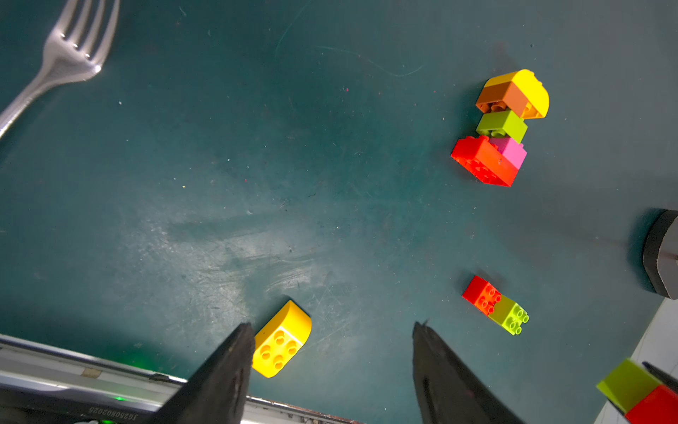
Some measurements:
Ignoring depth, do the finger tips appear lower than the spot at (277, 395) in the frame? nope
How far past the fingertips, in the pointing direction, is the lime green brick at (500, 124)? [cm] ~17.5 centimetres
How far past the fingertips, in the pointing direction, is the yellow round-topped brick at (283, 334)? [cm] ~7.4 centimetres
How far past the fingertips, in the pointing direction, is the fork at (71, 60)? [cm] ~10.6 centimetres
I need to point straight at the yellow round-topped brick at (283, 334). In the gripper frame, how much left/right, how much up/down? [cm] 4.5 centimetres to the left / 9.8 centimetres down
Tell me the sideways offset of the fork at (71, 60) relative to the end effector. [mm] 164 millimetres to the left
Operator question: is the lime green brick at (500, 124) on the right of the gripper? yep
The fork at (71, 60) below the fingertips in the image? nope
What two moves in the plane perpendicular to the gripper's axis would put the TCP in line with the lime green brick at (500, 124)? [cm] 15.9 centimetres to the right / 5.0 centimetres up
